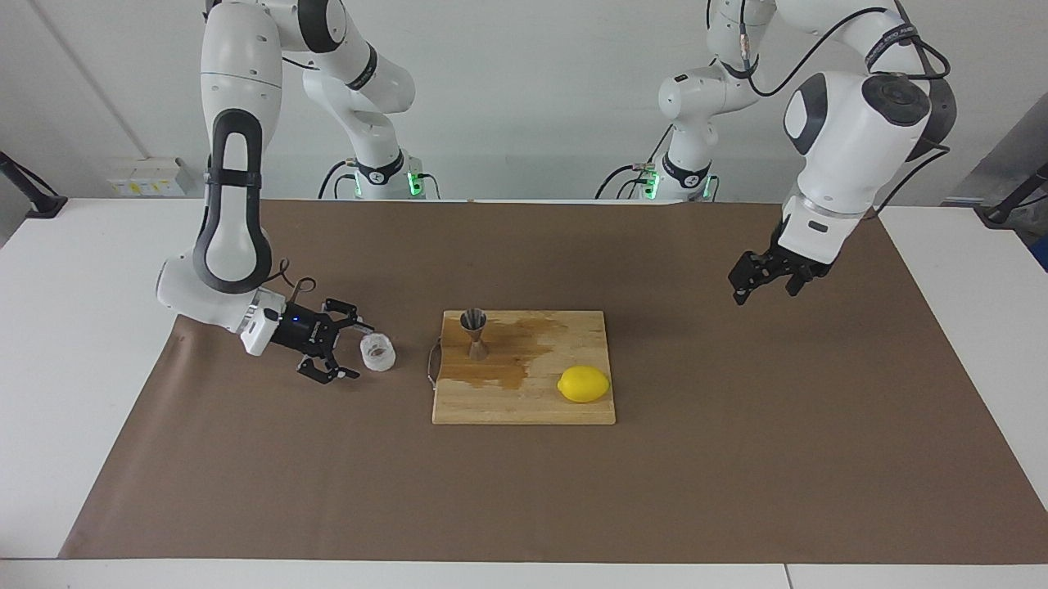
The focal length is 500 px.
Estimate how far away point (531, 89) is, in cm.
169.4
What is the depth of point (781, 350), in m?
1.003
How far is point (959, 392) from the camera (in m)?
0.965
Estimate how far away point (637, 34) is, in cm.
155.0
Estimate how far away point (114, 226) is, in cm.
117.9
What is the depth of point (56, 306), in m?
1.043
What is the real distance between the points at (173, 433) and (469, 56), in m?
1.310
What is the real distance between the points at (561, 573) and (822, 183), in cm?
65.5
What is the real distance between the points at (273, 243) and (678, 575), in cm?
105.6
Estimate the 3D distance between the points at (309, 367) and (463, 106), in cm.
118.5
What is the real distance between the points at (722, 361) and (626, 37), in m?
1.088
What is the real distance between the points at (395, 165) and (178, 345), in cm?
63.7
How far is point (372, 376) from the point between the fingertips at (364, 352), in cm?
5.1
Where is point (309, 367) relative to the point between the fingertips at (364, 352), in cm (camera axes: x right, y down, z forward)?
-6.8, 1.5, -8.6
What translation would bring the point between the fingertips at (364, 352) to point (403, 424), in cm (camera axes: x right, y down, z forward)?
8.3, 12.3, -4.2
